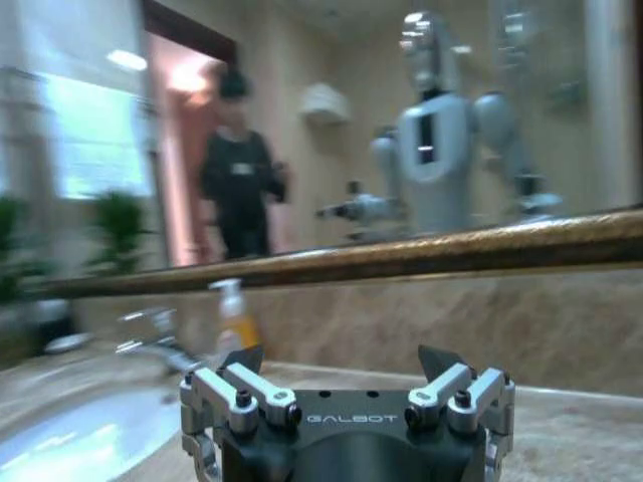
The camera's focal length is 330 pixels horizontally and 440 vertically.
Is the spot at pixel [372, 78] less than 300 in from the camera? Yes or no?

Yes.

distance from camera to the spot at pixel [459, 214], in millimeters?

~1217 mm.

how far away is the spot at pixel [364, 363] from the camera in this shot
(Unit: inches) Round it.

~24 in.

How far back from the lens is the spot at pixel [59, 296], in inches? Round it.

~50 in.

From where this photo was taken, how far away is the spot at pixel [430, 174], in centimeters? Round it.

~118 cm.

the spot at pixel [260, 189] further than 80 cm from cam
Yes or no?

Yes.

